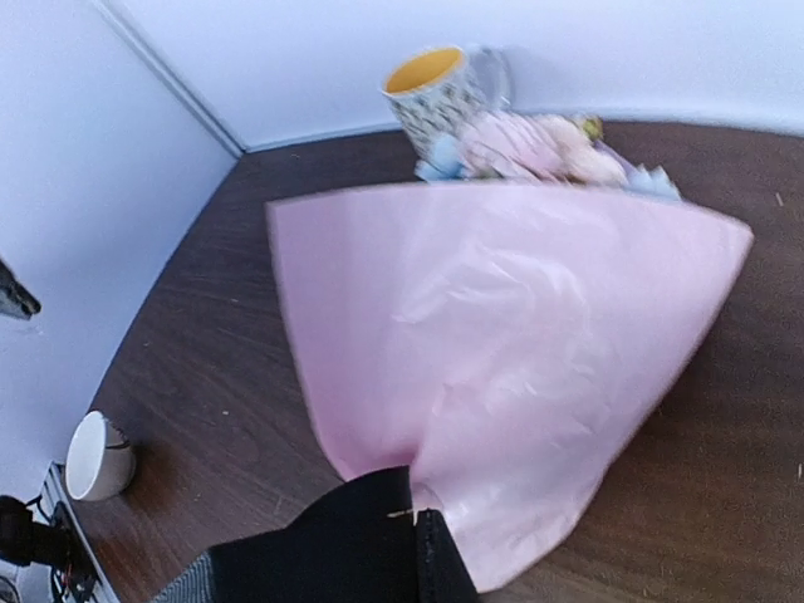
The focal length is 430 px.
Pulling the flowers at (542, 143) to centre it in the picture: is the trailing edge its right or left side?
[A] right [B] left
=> A
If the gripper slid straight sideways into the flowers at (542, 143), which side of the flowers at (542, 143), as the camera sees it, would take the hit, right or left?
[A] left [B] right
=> A
